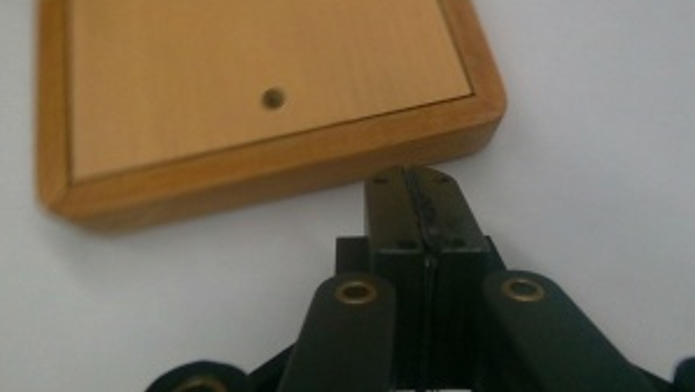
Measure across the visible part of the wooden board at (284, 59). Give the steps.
Physical size ≈ 12.7 cm
Edges: (40, 59), (490, 59)
Apparent size = 490 - 40 = 450 px
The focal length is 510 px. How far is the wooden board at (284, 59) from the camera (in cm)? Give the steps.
Distance = focal length × physical size / apparent size = 510 × 12.7 / 450 = 14.4 cm
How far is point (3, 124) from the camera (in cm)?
15.5
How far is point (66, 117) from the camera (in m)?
0.136
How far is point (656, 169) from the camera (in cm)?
15.0
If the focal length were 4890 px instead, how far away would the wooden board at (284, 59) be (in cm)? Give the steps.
Distance = focal length × physical size / apparent size = 4890 × 12.7 / 450 = 138.0 cm
